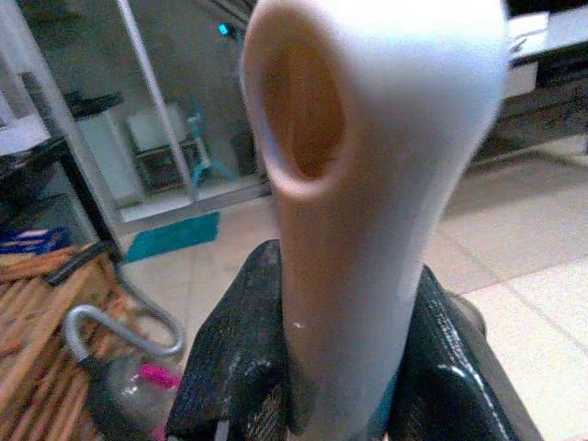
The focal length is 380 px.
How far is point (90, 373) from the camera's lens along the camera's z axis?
2.576 ft

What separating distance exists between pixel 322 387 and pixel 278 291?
17 mm

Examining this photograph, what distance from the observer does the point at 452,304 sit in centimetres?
6.6

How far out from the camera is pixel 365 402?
0.202 ft

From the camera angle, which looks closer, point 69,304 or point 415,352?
point 415,352

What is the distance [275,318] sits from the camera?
6.1cm

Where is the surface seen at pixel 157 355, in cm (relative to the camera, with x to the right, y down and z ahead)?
(-37.8, 35.3, 100.9)

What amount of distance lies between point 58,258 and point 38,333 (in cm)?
25.9

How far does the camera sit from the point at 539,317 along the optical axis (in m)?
1.060

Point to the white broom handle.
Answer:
(367, 185)

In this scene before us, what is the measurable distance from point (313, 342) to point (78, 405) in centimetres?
99.0

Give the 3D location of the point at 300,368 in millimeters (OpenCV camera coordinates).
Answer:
(0, 24, 62)

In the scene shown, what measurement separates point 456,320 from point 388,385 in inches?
0.61

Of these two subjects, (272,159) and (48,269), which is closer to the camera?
(272,159)

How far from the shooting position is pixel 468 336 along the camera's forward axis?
6.0 centimetres

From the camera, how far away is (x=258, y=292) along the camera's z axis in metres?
0.064

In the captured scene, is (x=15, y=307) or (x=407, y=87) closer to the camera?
(x=407, y=87)

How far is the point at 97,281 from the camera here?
40.87 inches
